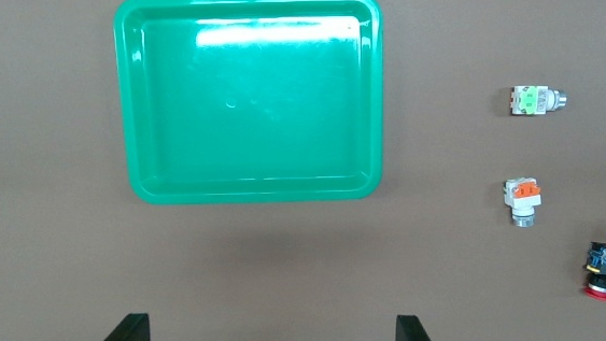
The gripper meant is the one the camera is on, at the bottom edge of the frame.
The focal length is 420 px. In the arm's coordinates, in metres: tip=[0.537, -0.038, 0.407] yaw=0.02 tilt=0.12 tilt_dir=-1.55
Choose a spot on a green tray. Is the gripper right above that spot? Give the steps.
Green tray: at (248, 98)
Going straight down, the gripper lands at: (292, 148)
Error right in the picture: about -0.058 m
Error up in the picture: about 0.069 m
Picture right, in the arm's axes = (cos(yaw), sin(yaw)) = (cos(0.02), sin(0.02)) = (1.000, 0.020)
Picture up, in the arm's axes = (-sin(yaw), cos(yaw)) = (-0.020, 1.000)
Move = error right * picture right + error up * picture up = -0.058 * (1.000, 0.020) + 0.069 * (-0.020, 1.000) = (-0.059, 0.068) m
New position = tip + move = (0.537, -0.038) + (-0.059, 0.068) = (0.478, 0.030) m
Length of the move = sqrt((-0.059)^2 + 0.068^2) = 0.090 m
Lined up (within 0.02 m)? 0.090 >= 0.02, so no
